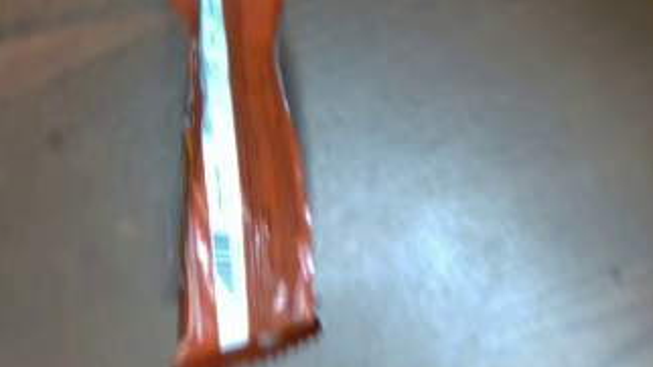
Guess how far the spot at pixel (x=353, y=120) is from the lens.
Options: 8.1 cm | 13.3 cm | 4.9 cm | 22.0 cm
22.0 cm
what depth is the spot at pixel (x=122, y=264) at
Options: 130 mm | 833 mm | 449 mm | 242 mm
242 mm
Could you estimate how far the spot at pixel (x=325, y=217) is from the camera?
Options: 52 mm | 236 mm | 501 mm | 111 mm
236 mm
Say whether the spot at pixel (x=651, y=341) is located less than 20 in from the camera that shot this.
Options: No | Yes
Yes
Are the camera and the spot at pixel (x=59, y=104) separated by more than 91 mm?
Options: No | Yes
Yes
